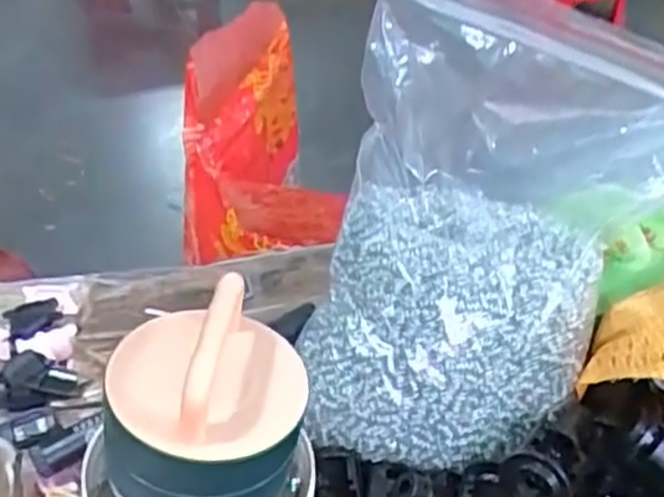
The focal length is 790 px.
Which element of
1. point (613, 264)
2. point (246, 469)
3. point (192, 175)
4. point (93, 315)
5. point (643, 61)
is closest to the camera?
point (246, 469)

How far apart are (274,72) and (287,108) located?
62 millimetres

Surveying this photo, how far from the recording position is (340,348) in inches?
12.44

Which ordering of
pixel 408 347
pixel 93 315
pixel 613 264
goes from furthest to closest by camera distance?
pixel 613 264, pixel 93 315, pixel 408 347

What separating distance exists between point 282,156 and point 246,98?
0.366ft

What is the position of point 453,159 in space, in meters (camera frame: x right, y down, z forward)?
(0.054, -0.040, 0.352)

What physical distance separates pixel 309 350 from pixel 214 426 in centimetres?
10.5

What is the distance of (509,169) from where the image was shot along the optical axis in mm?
342

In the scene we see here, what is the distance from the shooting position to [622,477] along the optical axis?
311mm

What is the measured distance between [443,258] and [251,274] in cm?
12.4

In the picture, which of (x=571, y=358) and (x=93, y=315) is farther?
(x=93, y=315)

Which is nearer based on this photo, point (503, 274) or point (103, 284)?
point (503, 274)

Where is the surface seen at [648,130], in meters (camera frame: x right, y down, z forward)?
(0.143, -0.053, 0.354)

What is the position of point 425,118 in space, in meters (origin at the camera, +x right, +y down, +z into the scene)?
(0.039, -0.055, 0.336)

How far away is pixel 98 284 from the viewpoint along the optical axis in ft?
1.279

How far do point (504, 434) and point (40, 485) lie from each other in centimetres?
19.0

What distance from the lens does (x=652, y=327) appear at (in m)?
0.296

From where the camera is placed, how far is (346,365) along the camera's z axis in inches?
12.30

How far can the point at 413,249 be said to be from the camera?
12.45 inches

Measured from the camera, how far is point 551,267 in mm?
316

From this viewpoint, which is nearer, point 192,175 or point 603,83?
point 603,83

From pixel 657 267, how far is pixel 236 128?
370 millimetres

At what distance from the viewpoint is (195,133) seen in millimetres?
644
